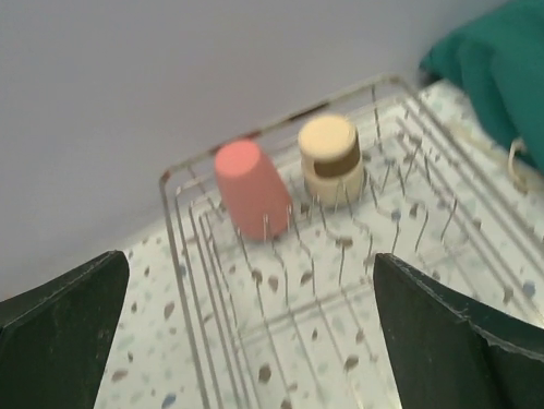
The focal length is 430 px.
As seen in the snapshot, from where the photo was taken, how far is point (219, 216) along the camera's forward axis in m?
0.58

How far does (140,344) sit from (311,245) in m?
0.24

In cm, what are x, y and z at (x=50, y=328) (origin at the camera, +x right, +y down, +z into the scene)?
(-5.0, 2.8, 9.7)

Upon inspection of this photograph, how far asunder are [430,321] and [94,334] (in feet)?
0.30

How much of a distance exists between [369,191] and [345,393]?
0.24 meters

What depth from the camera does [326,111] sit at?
1.995ft

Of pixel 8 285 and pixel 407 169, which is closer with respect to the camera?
pixel 407 169

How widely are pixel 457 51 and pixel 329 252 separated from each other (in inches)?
12.64

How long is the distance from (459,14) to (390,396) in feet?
1.63

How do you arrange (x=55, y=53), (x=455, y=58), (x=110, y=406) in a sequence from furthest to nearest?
(x=455, y=58) → (x=110, y=406) → (x=55, y=53)

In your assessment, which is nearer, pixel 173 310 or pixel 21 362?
pixel 21 362

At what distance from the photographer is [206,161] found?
58.2 cm

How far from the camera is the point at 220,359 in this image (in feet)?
1.56

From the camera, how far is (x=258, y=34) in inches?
18.19

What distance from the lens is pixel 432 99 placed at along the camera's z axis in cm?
59.9

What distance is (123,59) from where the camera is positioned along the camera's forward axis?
0.42m

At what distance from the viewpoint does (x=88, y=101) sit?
434 mm

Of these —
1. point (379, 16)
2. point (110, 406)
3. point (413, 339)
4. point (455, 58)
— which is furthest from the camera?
point (455, 58)

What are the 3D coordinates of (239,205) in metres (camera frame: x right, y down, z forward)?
(-0.035, 0.001, 0.462)

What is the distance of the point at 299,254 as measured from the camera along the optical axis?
1.711ft

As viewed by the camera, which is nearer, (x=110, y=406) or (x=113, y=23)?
(x=113, y=23)

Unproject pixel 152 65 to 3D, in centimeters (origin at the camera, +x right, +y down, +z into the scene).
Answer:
(-12.4, -14.4, 43.5)

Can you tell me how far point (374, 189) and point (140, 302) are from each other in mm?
331
